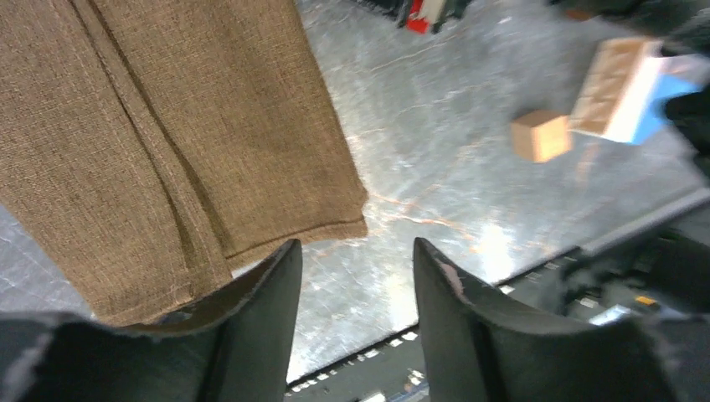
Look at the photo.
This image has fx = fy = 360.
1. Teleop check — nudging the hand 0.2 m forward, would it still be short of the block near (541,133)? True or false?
false
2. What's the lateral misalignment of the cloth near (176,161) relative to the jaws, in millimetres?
95 mm left
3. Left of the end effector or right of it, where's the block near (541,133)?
right
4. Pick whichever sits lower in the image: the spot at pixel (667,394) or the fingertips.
the spot at pixel (667,394)
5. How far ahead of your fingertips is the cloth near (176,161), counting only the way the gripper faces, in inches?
2 in
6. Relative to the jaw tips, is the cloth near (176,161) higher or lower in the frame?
higher
